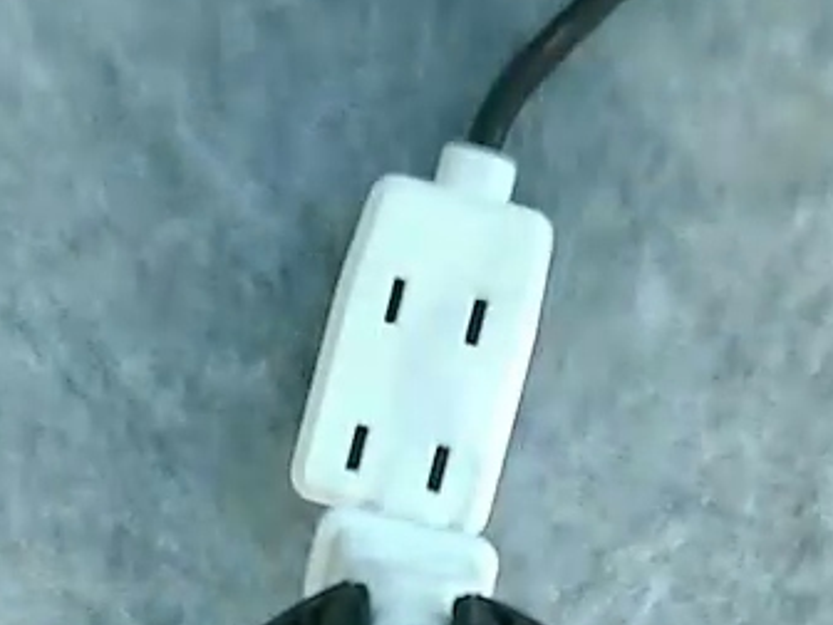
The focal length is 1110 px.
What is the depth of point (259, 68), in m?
0.18
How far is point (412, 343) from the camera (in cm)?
16.0
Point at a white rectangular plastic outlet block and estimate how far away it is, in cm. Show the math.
Location: (427, 345)
Edges: (385, 512), (477, 149)
Span in the image = sqrt((477 - 385)^2 + (512 - 149)^2) = 374 px
Physical span ≈ 5.4 cm
Depth = focal length * physical span / span in the image = 1110 * 5.4 / 374 = 16.0 cm
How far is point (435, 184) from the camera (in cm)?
16.0
